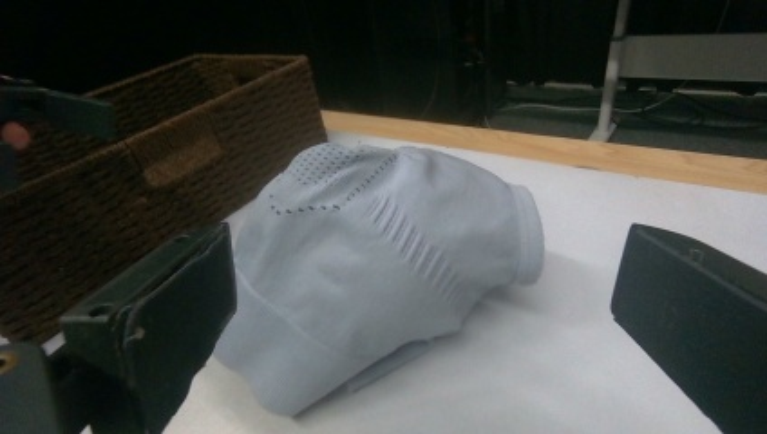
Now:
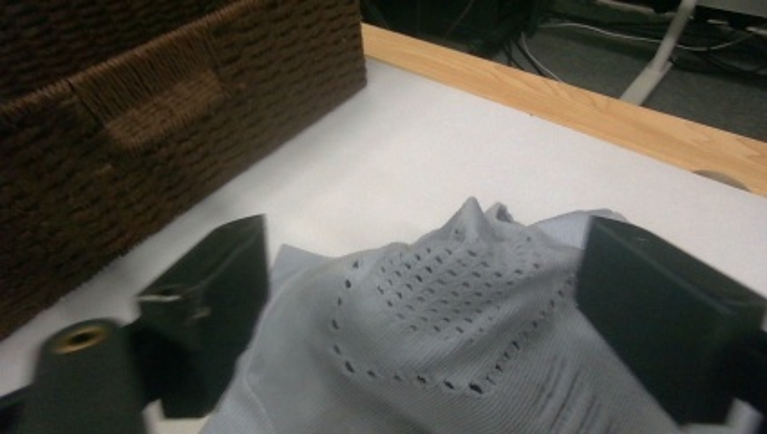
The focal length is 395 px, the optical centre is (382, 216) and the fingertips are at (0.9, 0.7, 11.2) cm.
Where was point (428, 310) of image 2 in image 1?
[310, 174]
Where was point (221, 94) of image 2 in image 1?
[220, 151]
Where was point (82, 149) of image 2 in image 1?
[128, 186]
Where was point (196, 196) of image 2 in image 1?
[203, 225]
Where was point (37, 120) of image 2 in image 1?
[105, 166]
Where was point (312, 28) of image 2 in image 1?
[281, 106]
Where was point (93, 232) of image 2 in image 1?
[131, 247]
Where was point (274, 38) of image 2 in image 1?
[255, 113]
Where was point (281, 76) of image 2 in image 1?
[262, 139]
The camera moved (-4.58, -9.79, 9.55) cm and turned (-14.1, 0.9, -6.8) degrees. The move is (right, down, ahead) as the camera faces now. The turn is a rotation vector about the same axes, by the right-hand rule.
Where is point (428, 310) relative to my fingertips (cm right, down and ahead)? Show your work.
In image 1: (310, 174)
Lens distortion: small
Corrected for the turn = (310, 174) rotated by (14.1, -0.9, 6.8) degrees = (311, 61)
Shift in y = 61 − 310 = -249 px
Pixels from centre = 61 − 216 = -155 px
Depth = (focal length × move down − pixels from centre × move ahead) ÷ shift = (395 × (-9.79) − (-155) × 9.55) ÷ (-249) = (-3867.05 − (-1480.25)) ÷ (-249) = -2386.8 ÷ (-249) = 9.6 cm
Right of the camera = (x − centre x) × depth ÷ focal length = (428 − 382) × 9.6 ÷ 395 = 1.1 cm
Down from the camera = (y − centre y) × depth ÷ focal length = (310 − 216) × 9.6 ÷ 395 = 2.3 cm
Offset = (right, down, depth) − fingertips = (1.1, 2.3, 9.6) − (0.9, 0.7, 11.2) = (0.2, 1.6, -1.6) cm
Between the fingers? maybe
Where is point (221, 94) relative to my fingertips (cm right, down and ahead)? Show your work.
In image 1: (220, 151)
Lens distortion: small
Corrected for the turn = (220, 151) rotated by (14.1, -0.9, 6.8) degrees = (215, 22)
Shift in y = 22 − 94 = -72 px
Pixels from centre = 22 − 216 = -194 px
Depth = (focal length × move down − pixels from centre × move ahead) ÷ shift = (395 × (-9.79) − (-194) × 9.55) ÷ (-72) = (-3867.05 − (-1852.7)) ÷ (-72) = -2014.35 ÷ (-72) = 28.0 cm
Right of the camera = (x − centre x) × depth ÷ focal length = (221 − 382) × 28.0 ÷ 395 = -11.4 cm
Down from the camera = (y − centre y) × depth ÷ focal length = (94 − 216) × 28.0 ÷ 395 = -8.6 cm
Offset = (right, down, depth) − fingertips = (-11.4, -8.6, 28.0) − (0.9, 0.7, 11.2) = (-12.3, -9.3, 16.8) cm
Between the fingers? no
